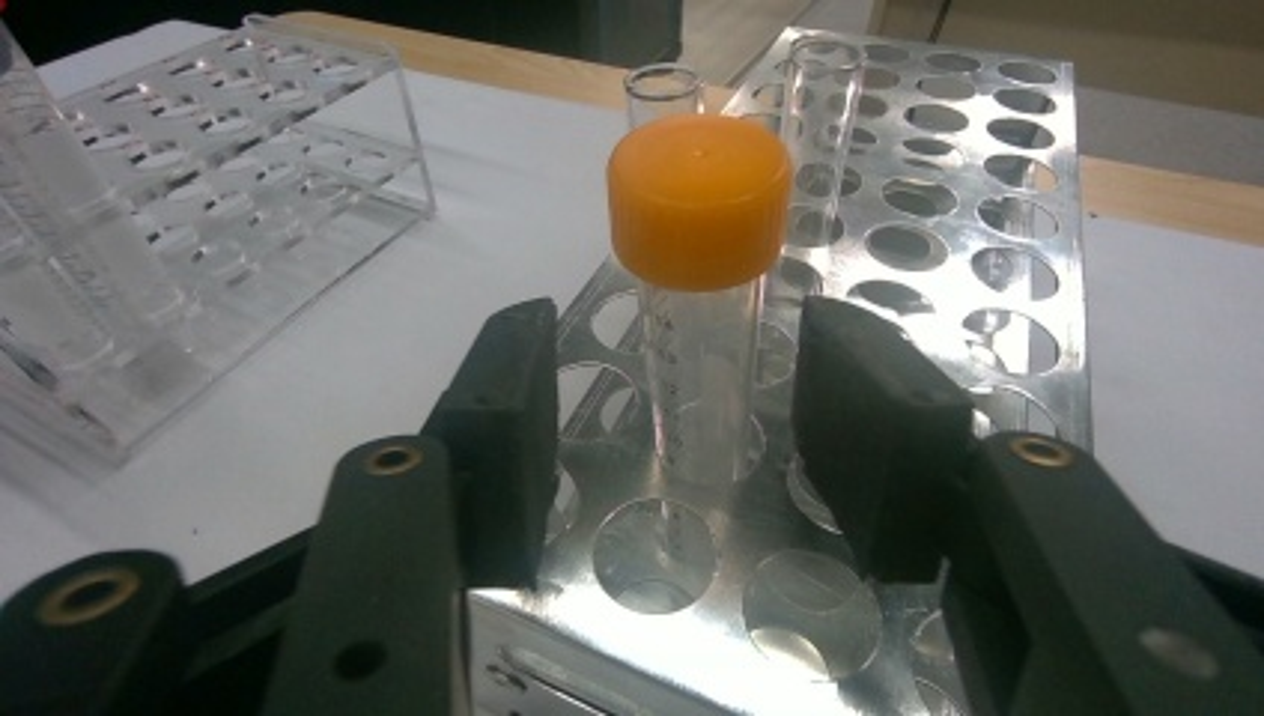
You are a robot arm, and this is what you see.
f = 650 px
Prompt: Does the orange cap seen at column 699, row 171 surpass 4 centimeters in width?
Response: Nope

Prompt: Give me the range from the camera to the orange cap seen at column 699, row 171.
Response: Somewhere near 7.0 centimeters.

